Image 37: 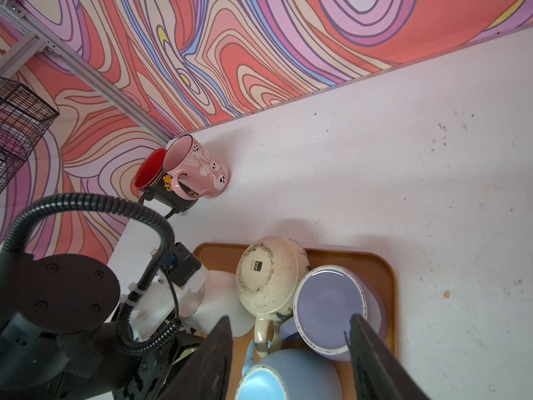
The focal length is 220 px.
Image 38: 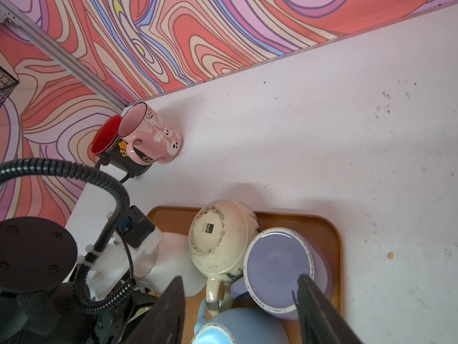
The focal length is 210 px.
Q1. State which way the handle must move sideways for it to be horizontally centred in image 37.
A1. Right.

